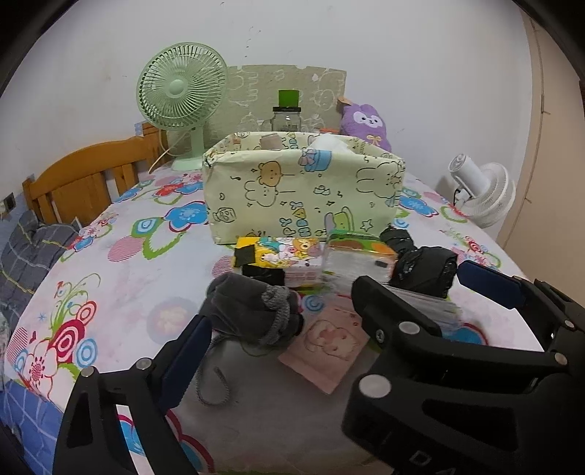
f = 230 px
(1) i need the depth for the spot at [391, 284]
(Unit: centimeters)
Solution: Its depth is about 16.4 centimeters.
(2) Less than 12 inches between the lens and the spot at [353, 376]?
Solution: Yep
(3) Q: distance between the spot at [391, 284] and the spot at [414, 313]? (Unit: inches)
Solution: About 3.9 inches, straight-line.
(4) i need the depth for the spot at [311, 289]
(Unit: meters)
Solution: Approximately 0.183 meters.
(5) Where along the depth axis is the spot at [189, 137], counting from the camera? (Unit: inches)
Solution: Maybe 22.1 inches.
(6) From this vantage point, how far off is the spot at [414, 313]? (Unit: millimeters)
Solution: Its depth is about 72 millimeters.
